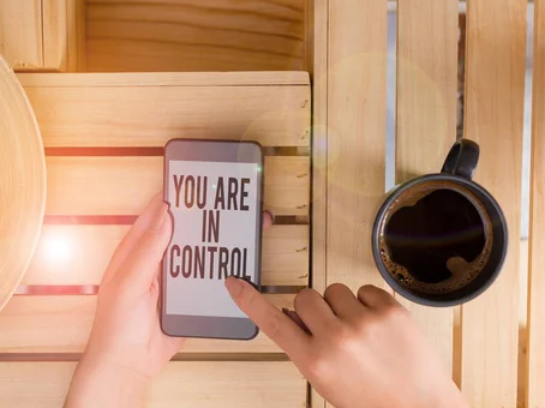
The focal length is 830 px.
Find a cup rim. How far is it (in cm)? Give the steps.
Pixel: (409, 292)
Endpoints: (399, 294), (474, 181)
Span in the image = sqrt((474 - 399)^2 + (294 - 181)^2) = 136 px
True span: about 9.6 cm
Distance = focal length * true span / span in the image = 830 * 9.6 / 136 = 58.6 cm
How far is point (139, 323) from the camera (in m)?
0.659
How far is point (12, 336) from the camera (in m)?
0.682
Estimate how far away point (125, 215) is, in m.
0.673
